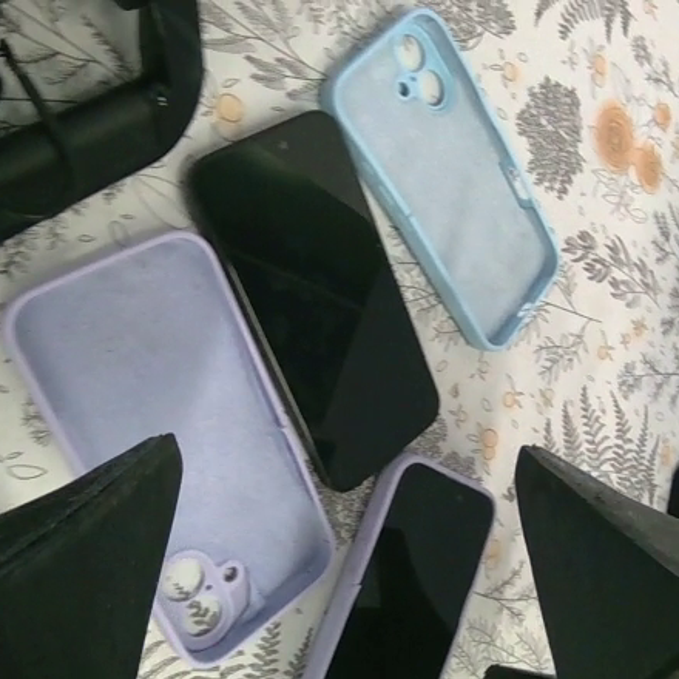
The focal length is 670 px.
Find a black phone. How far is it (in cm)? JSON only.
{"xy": [278, 201], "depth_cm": 25.3}
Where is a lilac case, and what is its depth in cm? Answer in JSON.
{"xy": [128, 338], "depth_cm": 22.7}
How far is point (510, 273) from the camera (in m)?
0.341
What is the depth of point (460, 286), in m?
0.321
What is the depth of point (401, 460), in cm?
29.9
